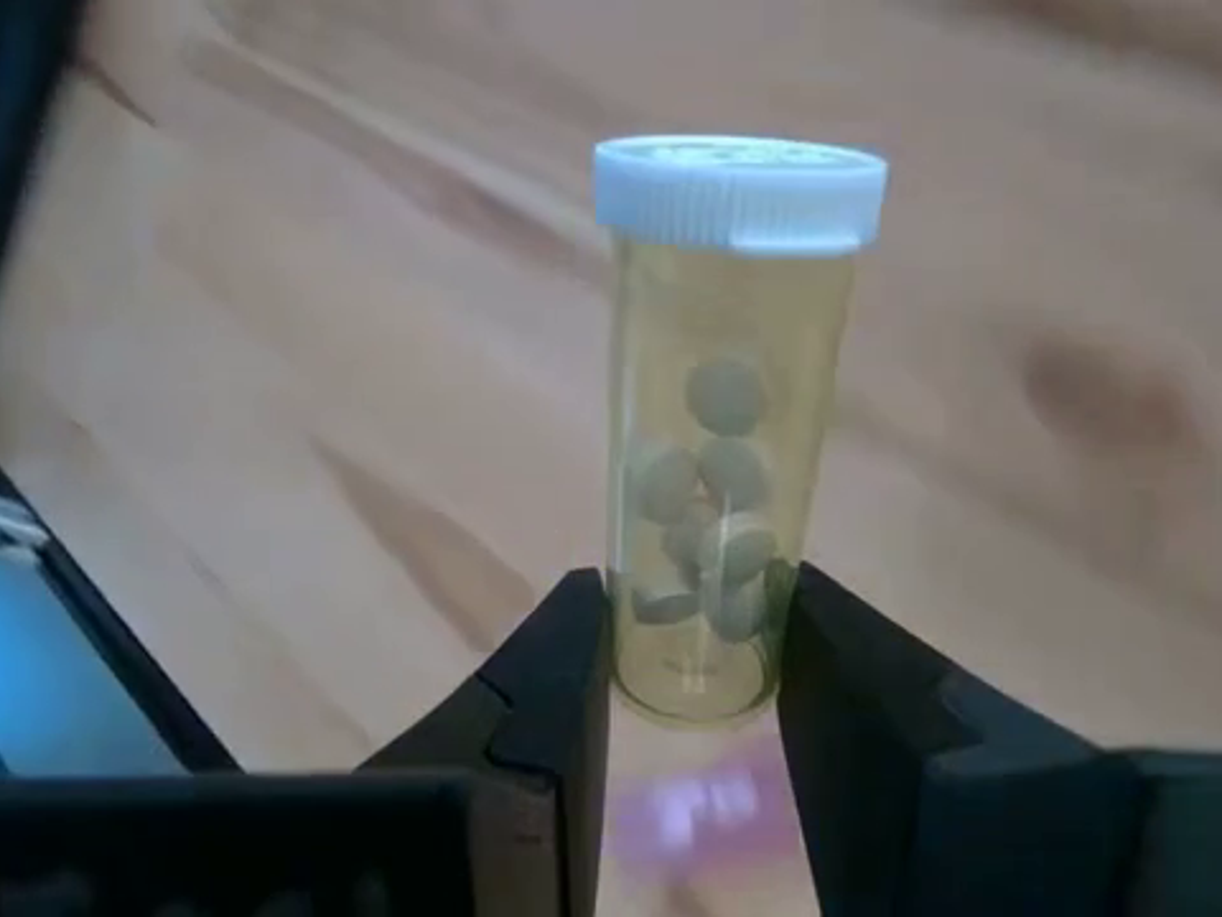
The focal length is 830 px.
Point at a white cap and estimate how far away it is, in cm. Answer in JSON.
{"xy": [762, 199], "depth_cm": 7.1}
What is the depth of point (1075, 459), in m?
0.177
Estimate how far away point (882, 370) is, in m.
0.197
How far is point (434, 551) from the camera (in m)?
0.263
